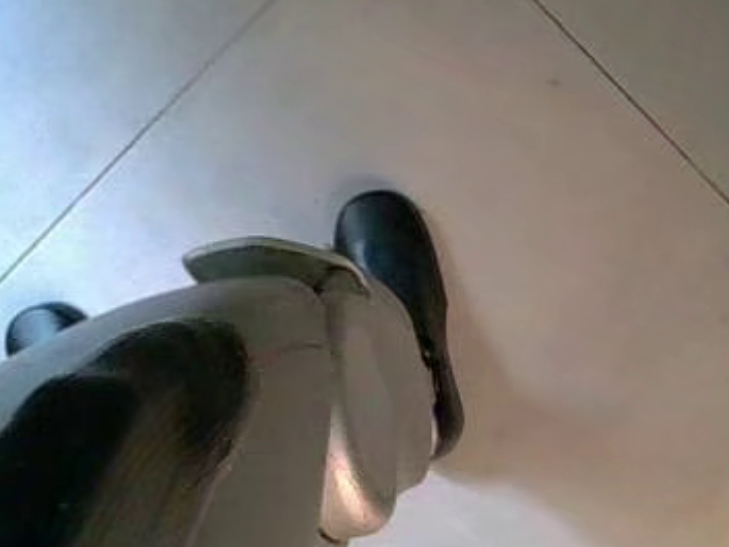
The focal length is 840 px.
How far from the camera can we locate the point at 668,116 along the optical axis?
0.56 metres

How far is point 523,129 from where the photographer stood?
1.890 feet

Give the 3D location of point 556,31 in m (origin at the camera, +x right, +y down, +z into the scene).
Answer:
(0.133, -0.167, 0.566)

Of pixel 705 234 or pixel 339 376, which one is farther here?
pixel 705 234

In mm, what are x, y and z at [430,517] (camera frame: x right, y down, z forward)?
(49, 180, 616)

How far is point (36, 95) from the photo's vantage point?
613 millimetres

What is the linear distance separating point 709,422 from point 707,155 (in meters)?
0.19

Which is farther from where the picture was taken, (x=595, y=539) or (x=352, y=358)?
(x=595, y=539)

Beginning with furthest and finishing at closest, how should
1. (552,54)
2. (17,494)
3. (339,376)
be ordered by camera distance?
(552,54), (339,376), (17,494)

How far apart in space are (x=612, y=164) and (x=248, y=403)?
19.98 inches

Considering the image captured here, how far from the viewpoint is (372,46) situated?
581 mm

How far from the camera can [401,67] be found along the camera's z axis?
1.905ft

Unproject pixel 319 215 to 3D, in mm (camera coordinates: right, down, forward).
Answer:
(-31, -41, 599)

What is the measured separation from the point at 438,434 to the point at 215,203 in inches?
9.02

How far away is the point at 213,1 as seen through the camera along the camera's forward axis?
0.59 metres

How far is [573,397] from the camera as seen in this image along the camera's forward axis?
0.59 m

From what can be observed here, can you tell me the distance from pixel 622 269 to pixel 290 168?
246mm

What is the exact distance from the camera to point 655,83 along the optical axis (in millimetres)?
562

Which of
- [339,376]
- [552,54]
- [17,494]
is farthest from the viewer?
[552,54]

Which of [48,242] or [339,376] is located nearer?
[339,376]

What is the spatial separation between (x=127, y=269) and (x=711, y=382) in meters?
0.43

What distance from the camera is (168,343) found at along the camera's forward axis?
0.306 ft
